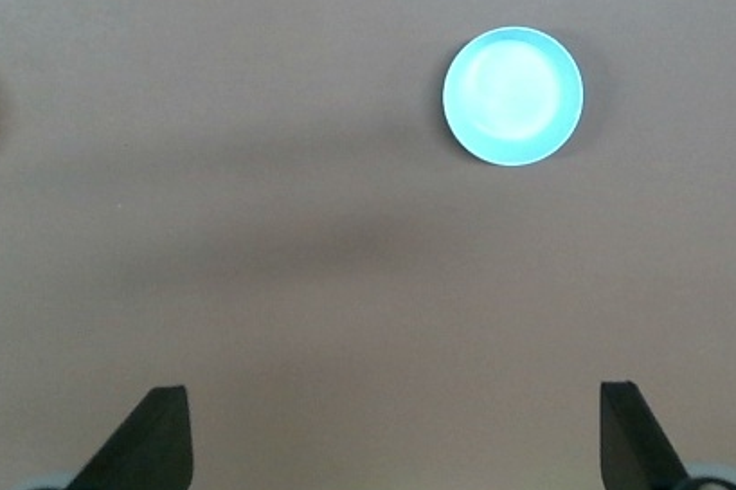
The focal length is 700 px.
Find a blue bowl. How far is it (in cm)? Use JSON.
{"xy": [511, 99], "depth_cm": 63.2}
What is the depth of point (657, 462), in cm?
11.5
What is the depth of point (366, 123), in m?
0.648
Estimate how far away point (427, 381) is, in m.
0.694
